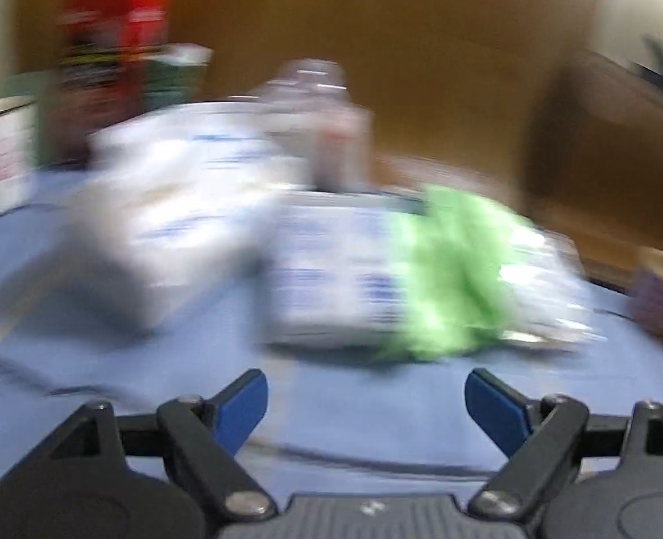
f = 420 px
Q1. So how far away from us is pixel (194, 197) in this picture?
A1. about 8.8 in

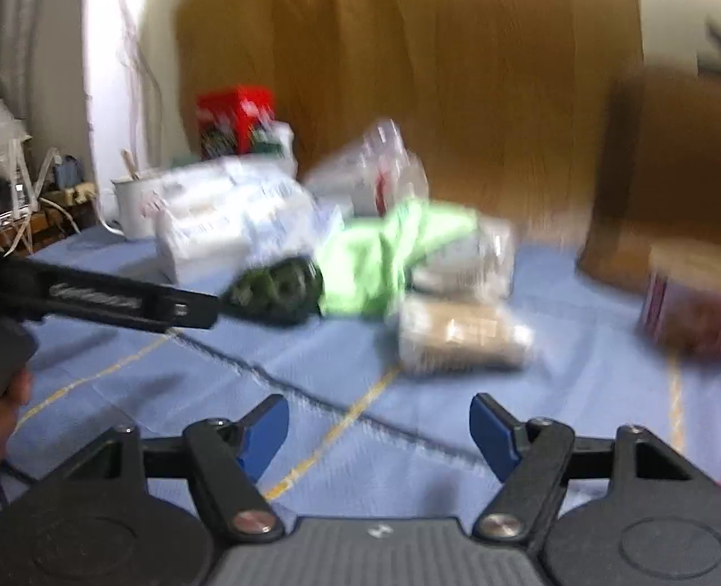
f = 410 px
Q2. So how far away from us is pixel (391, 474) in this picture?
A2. about 6.2 in

